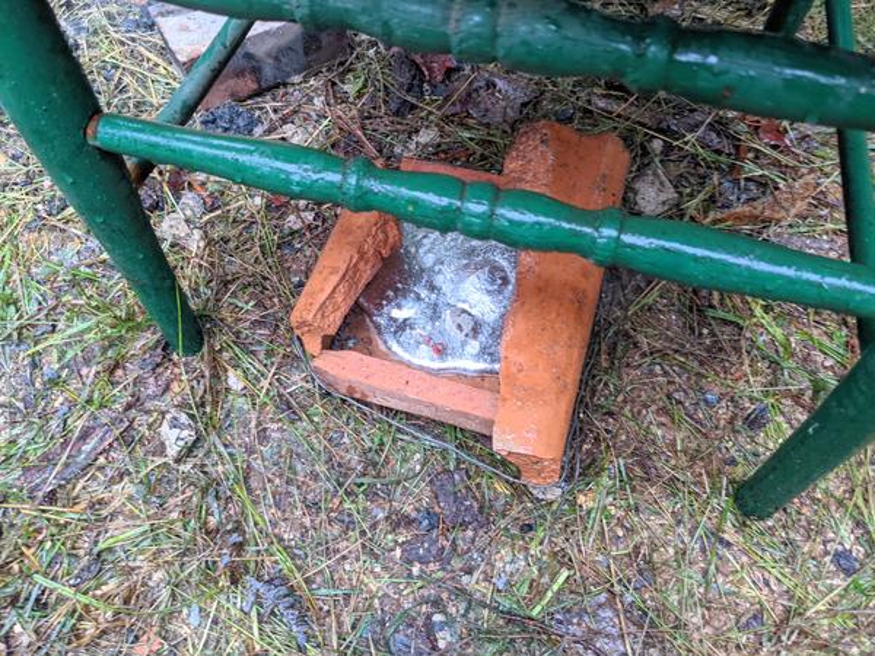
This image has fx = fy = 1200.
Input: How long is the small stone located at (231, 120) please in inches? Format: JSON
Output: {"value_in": 1.7}
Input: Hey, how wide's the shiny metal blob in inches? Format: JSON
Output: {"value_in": 3.4}
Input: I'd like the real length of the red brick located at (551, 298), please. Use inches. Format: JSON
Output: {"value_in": 7.7}
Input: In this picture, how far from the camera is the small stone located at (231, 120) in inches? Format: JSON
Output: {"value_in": 32.9}
